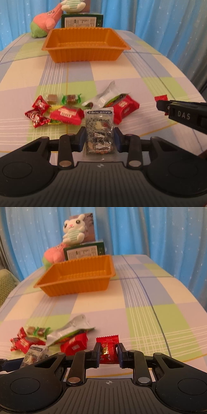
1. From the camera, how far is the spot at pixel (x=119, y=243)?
31.5 in.
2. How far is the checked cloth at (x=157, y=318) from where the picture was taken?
10.4 in.
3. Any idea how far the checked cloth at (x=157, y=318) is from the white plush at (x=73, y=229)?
22.3 in.
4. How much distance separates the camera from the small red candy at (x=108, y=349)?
5.3 in.
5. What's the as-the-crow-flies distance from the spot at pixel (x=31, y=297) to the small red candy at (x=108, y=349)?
17.0 in.
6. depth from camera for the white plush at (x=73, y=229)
19.4 in.
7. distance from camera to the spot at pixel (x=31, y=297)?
16.8 in.
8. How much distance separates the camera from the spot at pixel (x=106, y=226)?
25.7 in.
